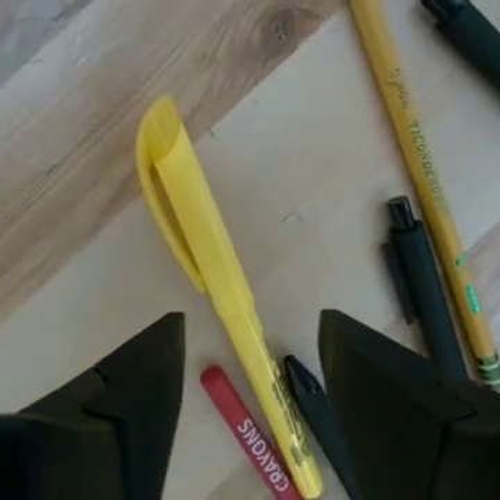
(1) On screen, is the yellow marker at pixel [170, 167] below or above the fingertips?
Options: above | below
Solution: above
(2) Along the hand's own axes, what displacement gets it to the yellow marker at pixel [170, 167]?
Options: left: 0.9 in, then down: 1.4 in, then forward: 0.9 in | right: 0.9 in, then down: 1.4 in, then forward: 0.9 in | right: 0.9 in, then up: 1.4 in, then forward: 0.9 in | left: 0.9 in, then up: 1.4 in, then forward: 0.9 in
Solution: left: 0.9 in, then up: 1.4 in, then forward: 0.9 in
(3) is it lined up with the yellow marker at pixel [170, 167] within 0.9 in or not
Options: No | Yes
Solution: No
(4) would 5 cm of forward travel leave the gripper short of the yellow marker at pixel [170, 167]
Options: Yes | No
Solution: No
